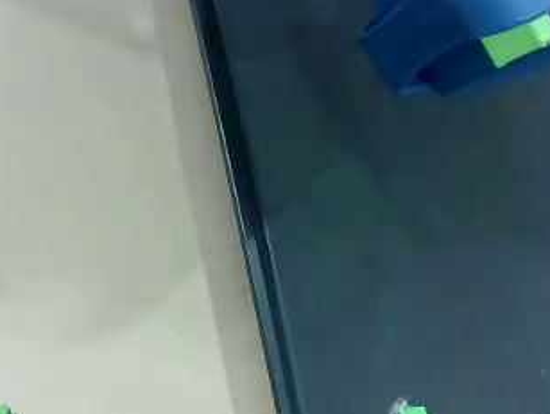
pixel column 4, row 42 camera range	0.24 metres
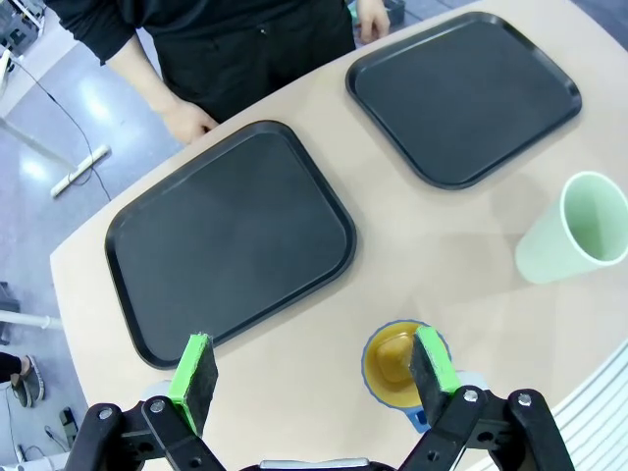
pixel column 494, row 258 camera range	0.40 metres
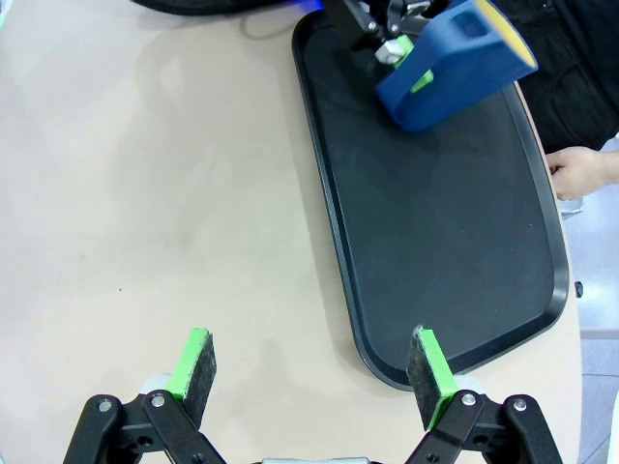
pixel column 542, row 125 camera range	0.41 metres
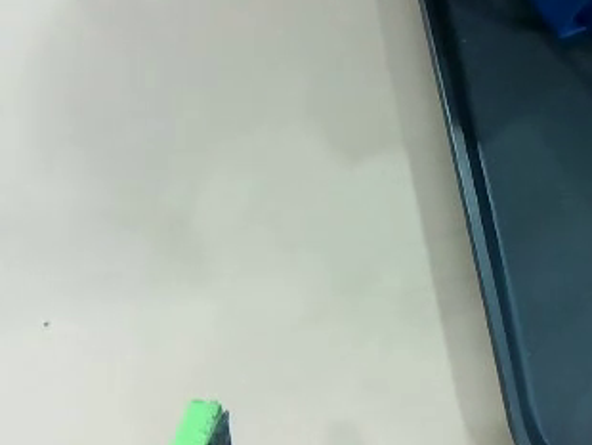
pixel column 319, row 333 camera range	0.24 metres
